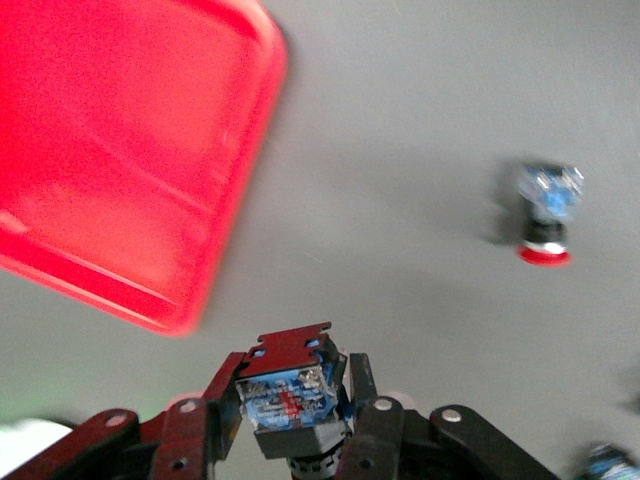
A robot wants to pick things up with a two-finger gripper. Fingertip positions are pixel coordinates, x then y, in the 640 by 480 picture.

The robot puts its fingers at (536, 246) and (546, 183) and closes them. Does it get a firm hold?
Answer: No

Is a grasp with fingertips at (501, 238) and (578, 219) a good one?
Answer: Yes

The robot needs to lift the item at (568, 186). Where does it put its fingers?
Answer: [[515, 218], [570, 215]]

